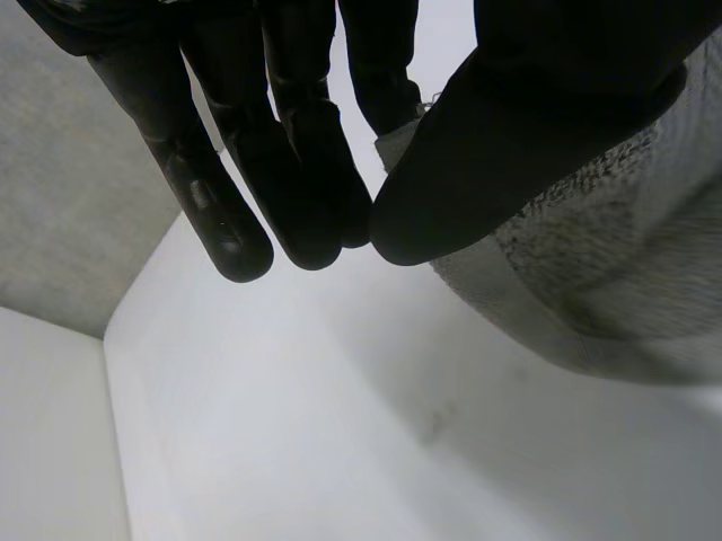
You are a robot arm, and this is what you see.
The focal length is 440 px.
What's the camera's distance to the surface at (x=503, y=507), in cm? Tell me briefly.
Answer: Its depth is about 18.8 centimetres.
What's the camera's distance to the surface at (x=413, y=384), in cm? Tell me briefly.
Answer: Its depth is about 24.4 centimetres.
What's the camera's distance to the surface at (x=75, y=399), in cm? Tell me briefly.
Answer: Its depth is about 50.5 centimetres.
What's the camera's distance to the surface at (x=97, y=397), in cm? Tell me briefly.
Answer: Its depth is about 53.4 centimetres.
